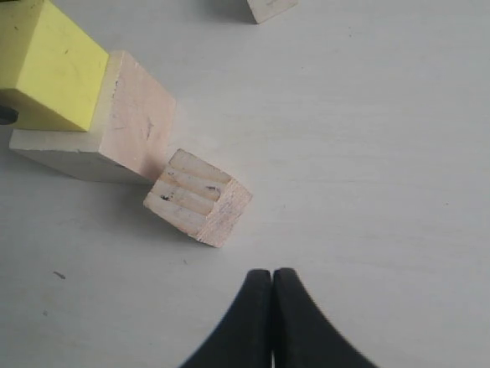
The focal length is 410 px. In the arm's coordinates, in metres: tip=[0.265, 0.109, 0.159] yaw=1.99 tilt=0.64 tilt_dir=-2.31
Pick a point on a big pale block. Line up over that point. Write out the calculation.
Big pale block: at (126, 117)
Going straight down, the gripper lands at: (337, 288)
Offset right in the picture ~ -0.145 m
Offset up in the picture ~ 0.121 m
Picture right, in the arm's axes = (cos(yaw), sin(yaw)) = (cos(1.99), sin(1.99)) = (-0.407, 0.913)
Picture up, in the arm's axes = (-sin(yaw), cos(yaw)) = (-0.913, -0.407)
Move = offset right * picture right + offset up * picture up = -0.145 * (-0.407, 0.913) + 0.121 * (-0.913, -0.407) = (-0.051, -0.182) m
Goal = tip + move = (0.265, 0.109) + (-0.051, -0.182) = (0.214, -0.073) m
Length of the move = sqrt((-0.051)**2 + (-0.182)**2) = 0.189 m
Lined up to begin with (within 0.02 m)? 0.189 >= 0.02, so no
